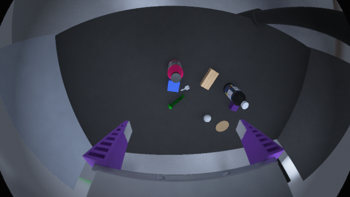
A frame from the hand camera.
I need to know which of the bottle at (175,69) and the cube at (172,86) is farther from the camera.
The cube is deeper.

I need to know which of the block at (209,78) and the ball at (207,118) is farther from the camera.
The ball is deeper.

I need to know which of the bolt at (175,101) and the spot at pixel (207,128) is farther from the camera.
The spot at pixel (207,128) is deeper.

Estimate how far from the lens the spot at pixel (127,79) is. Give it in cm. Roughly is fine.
I'd estimate 50 centimetres.

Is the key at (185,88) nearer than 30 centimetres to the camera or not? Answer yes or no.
no

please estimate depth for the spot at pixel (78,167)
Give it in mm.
Looks like 528 millimetres.

